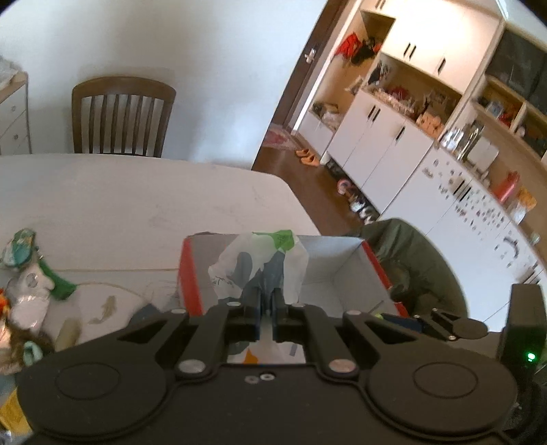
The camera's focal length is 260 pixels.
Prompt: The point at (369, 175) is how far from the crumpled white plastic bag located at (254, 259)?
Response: Best guess: 217.5cm.

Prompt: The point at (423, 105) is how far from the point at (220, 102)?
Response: Best guess: 181.4cm.

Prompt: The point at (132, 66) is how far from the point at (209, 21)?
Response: Best guess: 37.3cm.

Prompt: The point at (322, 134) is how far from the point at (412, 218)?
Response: Best guess: 138.5cm.

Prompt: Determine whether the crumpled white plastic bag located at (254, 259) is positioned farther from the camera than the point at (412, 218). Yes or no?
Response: no

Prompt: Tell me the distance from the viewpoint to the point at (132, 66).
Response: The point at (132, 66) sits about 78.8cm away.

